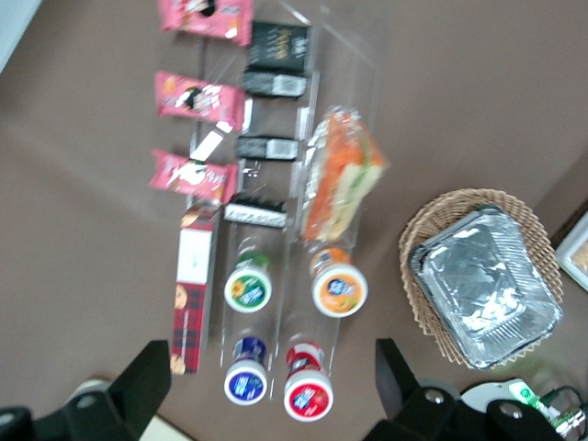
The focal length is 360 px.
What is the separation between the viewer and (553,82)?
545 mm

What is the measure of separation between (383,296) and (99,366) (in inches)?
20.59

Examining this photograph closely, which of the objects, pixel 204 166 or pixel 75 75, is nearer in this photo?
pixel 204 166

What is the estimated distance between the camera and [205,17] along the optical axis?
1.491ft

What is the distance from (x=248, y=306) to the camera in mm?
430

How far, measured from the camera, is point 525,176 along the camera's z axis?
0.575m

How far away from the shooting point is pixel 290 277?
0.592 meters

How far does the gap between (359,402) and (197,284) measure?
0.398 m

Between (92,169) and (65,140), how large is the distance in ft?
0.191

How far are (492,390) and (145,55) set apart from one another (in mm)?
817

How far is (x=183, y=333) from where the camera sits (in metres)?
0.499

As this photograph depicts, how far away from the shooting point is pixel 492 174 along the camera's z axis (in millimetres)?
573

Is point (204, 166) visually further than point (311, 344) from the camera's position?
Yes

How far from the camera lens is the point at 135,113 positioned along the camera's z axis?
543mm

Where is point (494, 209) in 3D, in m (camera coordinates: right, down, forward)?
(0.287, -0.018, 0.514)

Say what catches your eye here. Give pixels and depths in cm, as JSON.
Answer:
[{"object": "sandwich", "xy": [340, 180], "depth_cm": 33.4}]

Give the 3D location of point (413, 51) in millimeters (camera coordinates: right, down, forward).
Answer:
(175, -256, 532)

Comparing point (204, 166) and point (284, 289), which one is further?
point (284, 289)
